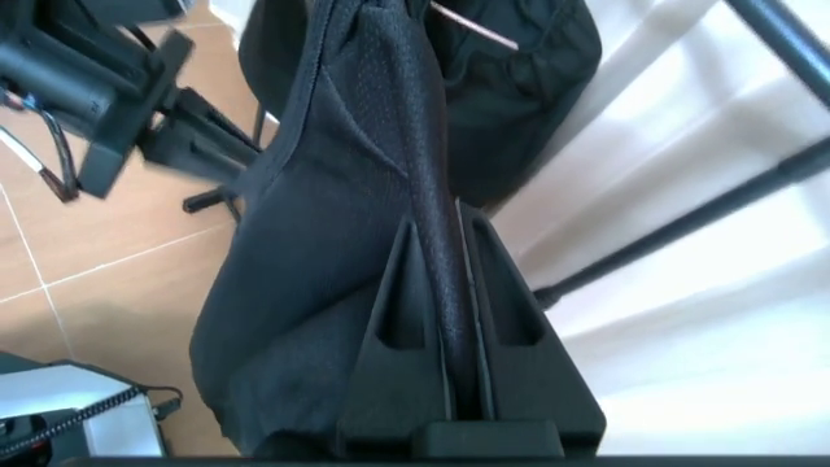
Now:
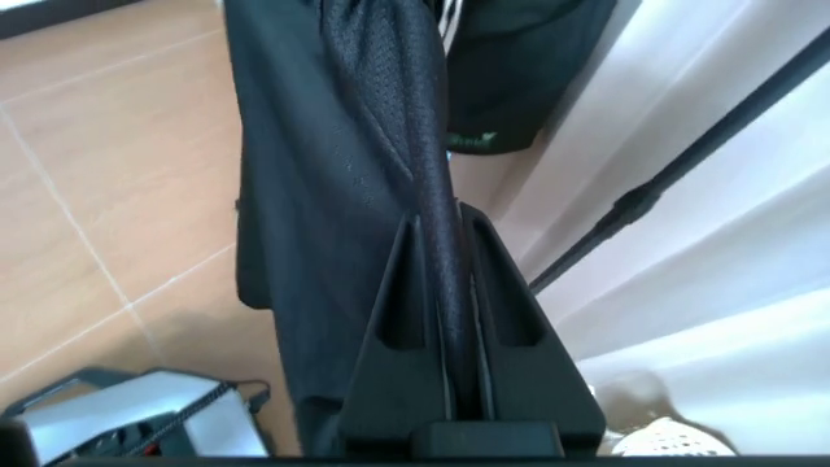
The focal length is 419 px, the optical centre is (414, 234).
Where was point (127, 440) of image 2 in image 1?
[15, 432]
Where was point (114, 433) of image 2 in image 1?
[2, 424]
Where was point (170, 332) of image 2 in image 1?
[85, 322]
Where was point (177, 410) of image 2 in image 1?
[78, 408]
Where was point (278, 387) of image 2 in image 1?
[189, 396]
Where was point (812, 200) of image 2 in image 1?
[677, 318]
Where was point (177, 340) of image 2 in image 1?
[90, 331]
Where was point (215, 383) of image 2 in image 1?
[126, 385]
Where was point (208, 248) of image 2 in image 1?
[144, 242]
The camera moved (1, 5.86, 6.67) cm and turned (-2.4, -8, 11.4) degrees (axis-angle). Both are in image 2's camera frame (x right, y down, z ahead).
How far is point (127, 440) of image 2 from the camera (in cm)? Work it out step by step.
Match in image 1: (15, 432)
Lens distortion: too large to triangulate
Depth by eye ≈ 75.1 cm
